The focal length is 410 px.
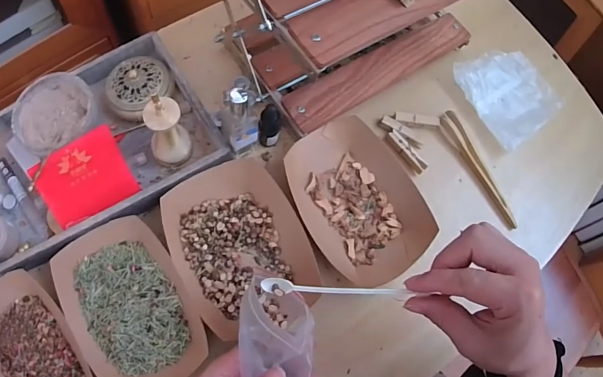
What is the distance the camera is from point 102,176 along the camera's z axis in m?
0.371

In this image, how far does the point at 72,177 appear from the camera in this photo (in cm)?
35.7

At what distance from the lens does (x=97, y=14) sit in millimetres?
561

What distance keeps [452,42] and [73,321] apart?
549 mm

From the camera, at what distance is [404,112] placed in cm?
47.4

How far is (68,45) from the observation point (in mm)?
594

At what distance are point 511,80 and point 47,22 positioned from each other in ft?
2.500

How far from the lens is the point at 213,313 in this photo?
14.35 inches

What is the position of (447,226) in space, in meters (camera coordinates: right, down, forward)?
(0.166, 0.047, 0.439)

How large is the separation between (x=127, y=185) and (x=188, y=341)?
0.557 feet

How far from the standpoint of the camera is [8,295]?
34.5 centimetres

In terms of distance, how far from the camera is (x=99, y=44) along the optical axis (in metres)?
0.650

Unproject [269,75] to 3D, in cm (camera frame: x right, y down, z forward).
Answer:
(-3.4, -12.4, 43.8)

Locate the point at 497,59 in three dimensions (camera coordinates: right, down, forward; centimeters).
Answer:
(29.4, -16.7, 52.1)

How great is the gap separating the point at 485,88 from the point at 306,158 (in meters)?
0.271

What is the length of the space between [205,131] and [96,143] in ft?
0.400

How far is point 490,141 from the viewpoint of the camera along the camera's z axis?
0.484m
